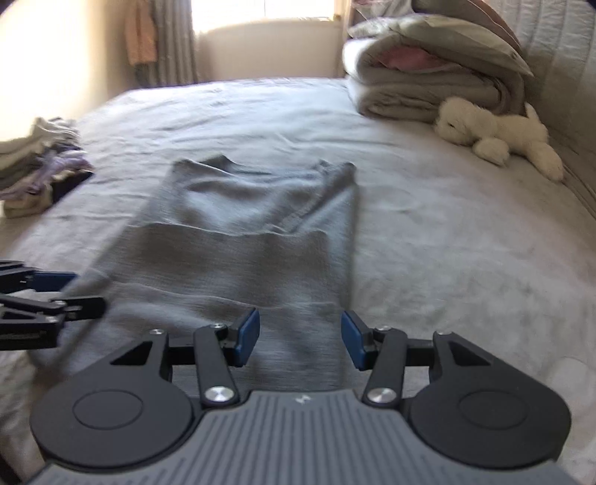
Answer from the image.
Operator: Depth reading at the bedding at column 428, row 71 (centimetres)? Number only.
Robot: 55.4
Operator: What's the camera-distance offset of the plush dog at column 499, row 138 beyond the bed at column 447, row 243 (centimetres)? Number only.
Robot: 18.0
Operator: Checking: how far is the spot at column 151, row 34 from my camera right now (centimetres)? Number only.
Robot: 166.7
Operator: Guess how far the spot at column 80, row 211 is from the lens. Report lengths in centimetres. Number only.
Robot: 31.9
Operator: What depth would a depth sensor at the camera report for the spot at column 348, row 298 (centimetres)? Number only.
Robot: 20.5
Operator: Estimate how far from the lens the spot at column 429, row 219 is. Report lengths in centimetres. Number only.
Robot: 30.1
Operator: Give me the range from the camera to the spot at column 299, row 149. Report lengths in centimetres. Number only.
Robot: 45.9
